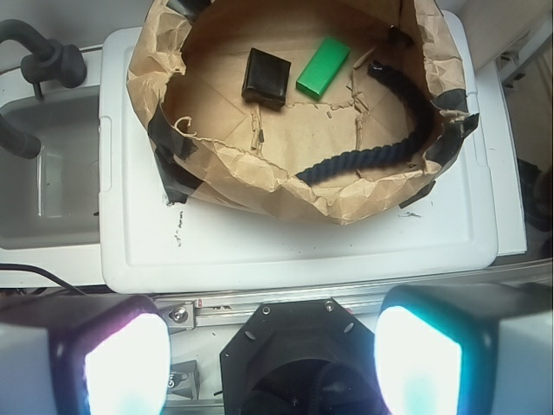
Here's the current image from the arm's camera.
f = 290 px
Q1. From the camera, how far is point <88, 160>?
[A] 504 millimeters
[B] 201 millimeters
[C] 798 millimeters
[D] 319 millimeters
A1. D

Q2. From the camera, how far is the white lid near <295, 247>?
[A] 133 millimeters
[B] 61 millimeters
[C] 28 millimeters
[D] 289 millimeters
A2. D

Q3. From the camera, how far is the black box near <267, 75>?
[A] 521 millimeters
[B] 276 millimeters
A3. B

